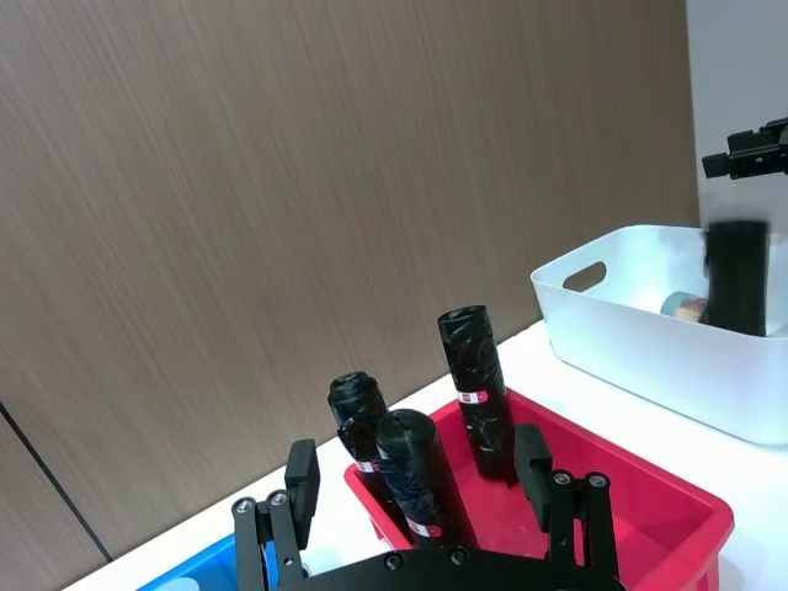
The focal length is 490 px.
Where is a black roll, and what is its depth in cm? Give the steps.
Location: (414, 464)
Edge pixels: (392, 493), (450, 472)
Size in the image = sqrt((450 - 392)**2 + (493 - 472)**2) = 62 px
Real size ~ 4.0 cm
Distance = focal length * real size / size in the image = 490 * 4.0 / 62 = 31.6 cm
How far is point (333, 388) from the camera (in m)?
0.394
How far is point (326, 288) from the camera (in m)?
0.577
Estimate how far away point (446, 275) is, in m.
0.647
